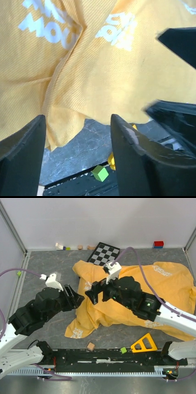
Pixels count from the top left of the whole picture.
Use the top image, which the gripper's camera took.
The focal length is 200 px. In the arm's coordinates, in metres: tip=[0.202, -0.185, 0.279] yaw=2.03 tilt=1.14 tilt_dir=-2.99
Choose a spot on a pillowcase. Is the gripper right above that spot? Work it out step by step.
Pillowcase: at (67, 67)
Going straight down, the gripper lands at: (0, 125)
Gap right in the image ~ 0.035 m
Gap up in the image ~ 0.069 m
Image right, in the arm's axes = (cos(yaw), sin(yaw)) = (cos(2.03), sin(2.03)) = (-0.443, 0.896)
Image up, in the arm's axes = (-sin(yaw), cos(yaw)) = (-0.896, -0.443)
Move = gap right * image right + gap up * image up = 0.035 * (-0.443, 0.896) + 0.069 * (-0.896, -0.443) = (-0.077, 0.001) m
Target = tip + move = (0.202, -0.185) + (-0.077, 0.001) = (0.125, -0.184) m
Distance to move = sqrt((-0.077)**2 + 0.001**2) = 0.077 m
Lined up (within 0.02 m)? 0.077 >= 0.02, so no
